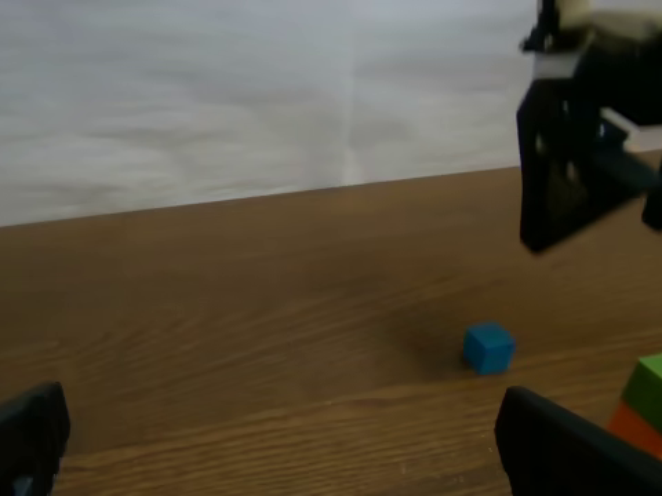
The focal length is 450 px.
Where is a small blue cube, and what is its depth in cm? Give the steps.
Position in the image: (490, 345)
Endpoints: (489, 323), (489, 374)
Size in the image = 374 - 323 = 51 px
Actual size ≈ 3.9 cm
Distance from the camera = focal length * actual size / size in the image = 450 * 3.9 / 51 = 34.4 cm
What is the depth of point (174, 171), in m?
0.61
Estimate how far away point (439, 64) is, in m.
0.62
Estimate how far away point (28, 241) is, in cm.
54.9
